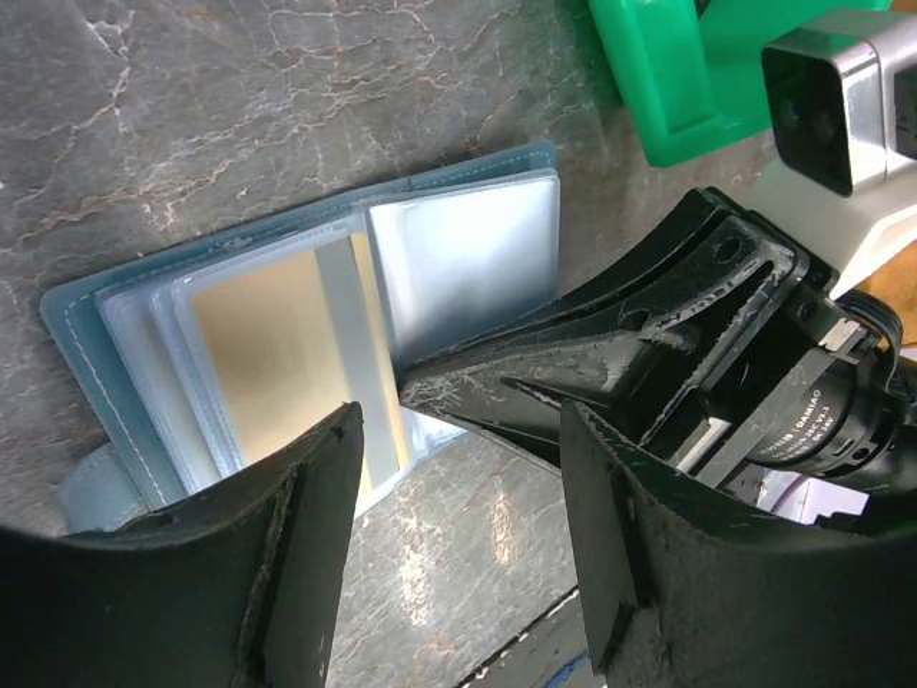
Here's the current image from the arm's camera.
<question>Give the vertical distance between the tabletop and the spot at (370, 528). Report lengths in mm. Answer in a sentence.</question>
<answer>It's 0 millimetres up.</answer>
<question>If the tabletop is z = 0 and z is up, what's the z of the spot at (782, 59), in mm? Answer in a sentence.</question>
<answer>It's 82 millimetres up.</answer>
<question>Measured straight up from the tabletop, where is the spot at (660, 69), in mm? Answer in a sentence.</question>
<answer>Its height is 37 millimetres.</answer>
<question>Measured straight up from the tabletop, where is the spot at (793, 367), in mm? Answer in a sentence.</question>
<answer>It's 107 millimetres up.</answer>
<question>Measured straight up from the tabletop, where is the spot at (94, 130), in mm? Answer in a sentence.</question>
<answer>Its height is 0 millimetres.</answer>
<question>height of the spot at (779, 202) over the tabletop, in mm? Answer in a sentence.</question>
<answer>Its height is 82 millimetres.</answer>
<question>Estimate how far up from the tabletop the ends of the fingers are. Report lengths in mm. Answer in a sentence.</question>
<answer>The drop is 53 millimetres.</answer>
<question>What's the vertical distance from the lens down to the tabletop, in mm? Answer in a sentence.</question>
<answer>It's 153 millimetres up.</answer>
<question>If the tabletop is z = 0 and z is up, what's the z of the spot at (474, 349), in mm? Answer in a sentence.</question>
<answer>It's 24 millimetres up.</answer>
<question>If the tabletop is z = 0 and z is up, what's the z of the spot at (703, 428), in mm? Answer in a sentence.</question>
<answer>Its height is 89 millimetres.</answer>
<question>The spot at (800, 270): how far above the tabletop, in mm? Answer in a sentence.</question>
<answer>Its height is 102 millimetres.</answer>
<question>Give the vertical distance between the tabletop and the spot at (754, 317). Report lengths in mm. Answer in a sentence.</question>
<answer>Its height is 94 millimetres.</answer>
